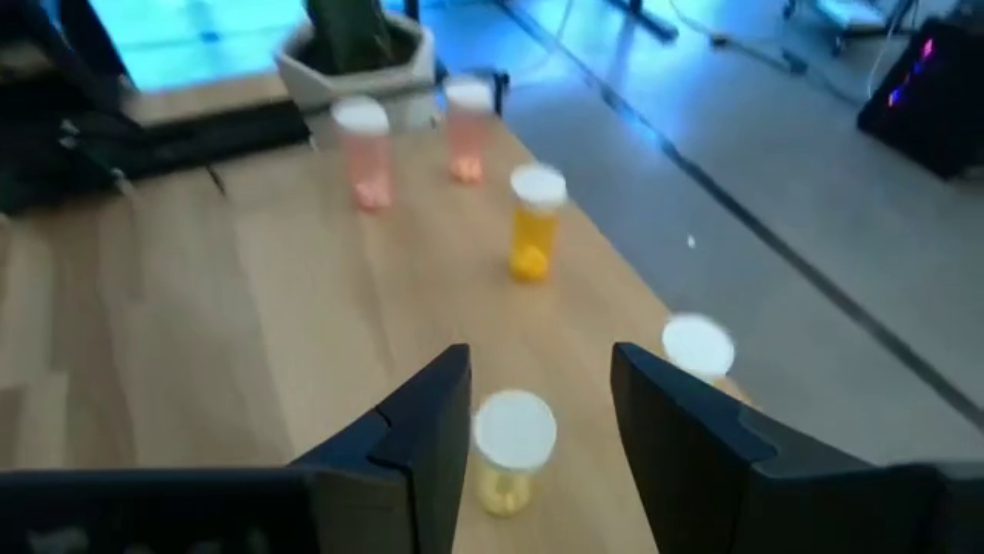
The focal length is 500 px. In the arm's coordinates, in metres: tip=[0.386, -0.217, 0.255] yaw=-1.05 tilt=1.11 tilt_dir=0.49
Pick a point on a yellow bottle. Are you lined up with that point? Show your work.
Yellow bottle: at (508, 447)
Where the gripper would land, going straight down: (525, 464)
Gap right in the image ≈ -0.005 m
Gap up in the image ≈ 0.005 m
Image right, in the arm's axes = (cos(yaw), sin(yaw)) = (cos(-1.05), sin(-1.05)) = (0.498, -0.867)
Image up, in the arm's axes = (-sin(yaw), cos(yaw)) = (0.867, 0.498)
Move = gap right · image right + gap up · image up = -0.005 · (0.498, -0.867) + 0.005 · (0.867, 0.498) = (0.002, 0.007) m
Target = tip + move = (0.386, -0.217) + (0.002, 0.007) = (0.388, -0.210) m
Length of the move = √(0.002² + 0.007²) = 0.007 m
Lined up (within 0.02 m)? 0.007 < 0.02, so yes
